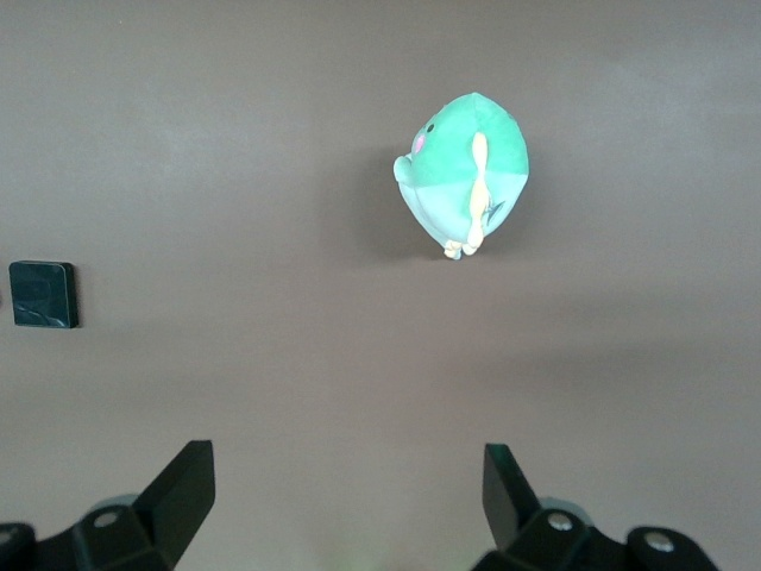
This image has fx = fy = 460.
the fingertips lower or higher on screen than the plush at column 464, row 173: Lower.
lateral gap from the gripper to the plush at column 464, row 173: Right 81 millimetres.
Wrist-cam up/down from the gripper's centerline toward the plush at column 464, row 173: Up.
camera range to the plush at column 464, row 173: 385 millimetres.
